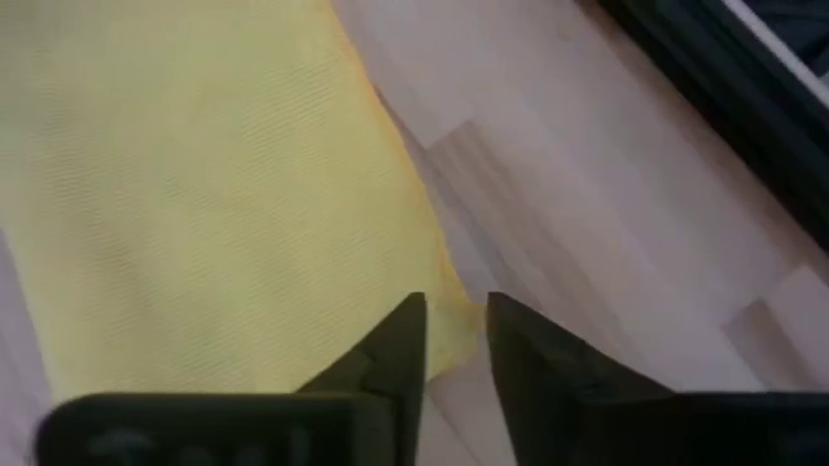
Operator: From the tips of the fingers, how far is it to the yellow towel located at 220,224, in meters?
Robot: around 0.093 m
